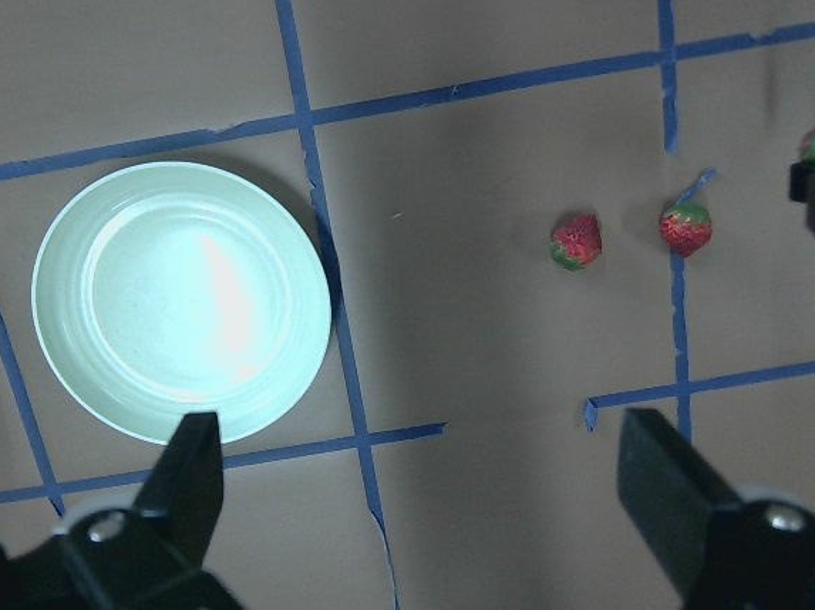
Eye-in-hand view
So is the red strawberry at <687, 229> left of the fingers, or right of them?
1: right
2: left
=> 1
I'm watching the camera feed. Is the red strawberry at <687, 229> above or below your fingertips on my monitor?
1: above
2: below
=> 1
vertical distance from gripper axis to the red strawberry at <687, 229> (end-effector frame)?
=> 0.5 cm up.
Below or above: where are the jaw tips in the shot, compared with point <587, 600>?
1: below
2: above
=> 2
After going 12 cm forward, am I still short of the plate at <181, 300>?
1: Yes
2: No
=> 1
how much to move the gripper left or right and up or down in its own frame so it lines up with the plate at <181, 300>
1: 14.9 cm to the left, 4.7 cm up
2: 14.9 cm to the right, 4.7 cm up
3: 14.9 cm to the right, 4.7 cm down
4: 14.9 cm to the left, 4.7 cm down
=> 4
